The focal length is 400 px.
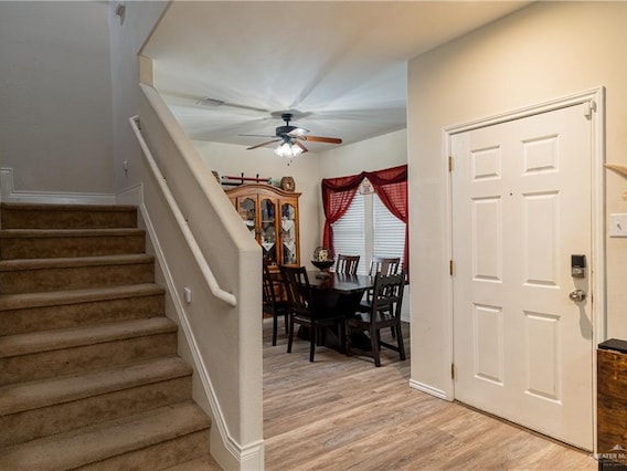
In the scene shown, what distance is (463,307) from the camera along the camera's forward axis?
9.64ft

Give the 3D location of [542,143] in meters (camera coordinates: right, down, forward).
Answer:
(1.38, -0.56, 2.49)

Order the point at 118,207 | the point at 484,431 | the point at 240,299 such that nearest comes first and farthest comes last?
the point at 240,299, the point at 484,431, the point at 118,207

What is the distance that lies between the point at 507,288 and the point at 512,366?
1.67 feet

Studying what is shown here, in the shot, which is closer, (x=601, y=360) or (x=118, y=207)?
(x=601, y=360)

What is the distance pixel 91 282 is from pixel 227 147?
4113 millimetres

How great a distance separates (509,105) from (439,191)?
2.35ft

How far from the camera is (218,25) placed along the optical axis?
2635 mm

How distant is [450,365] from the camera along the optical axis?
118 inches

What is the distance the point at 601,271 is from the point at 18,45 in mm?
4831

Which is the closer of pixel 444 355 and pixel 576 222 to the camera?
pixel 576 222

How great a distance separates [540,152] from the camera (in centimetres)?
250

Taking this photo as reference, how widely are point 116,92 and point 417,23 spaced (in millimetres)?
2770

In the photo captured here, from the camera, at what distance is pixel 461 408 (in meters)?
2.91

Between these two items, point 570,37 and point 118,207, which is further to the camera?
point 118,207

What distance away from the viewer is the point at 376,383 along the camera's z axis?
11.2ft

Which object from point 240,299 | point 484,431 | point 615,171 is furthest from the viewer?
point 484,431

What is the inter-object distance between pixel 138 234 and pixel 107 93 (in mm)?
1904

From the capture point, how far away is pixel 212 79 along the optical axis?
11.7 ft

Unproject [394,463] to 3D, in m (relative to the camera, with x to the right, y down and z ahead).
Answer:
(0.45, 1.26, 2.24)

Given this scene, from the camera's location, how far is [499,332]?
8.98 ft

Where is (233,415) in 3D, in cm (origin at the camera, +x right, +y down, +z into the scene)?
(-37, 83, 185)

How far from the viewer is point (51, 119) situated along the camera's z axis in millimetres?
3748
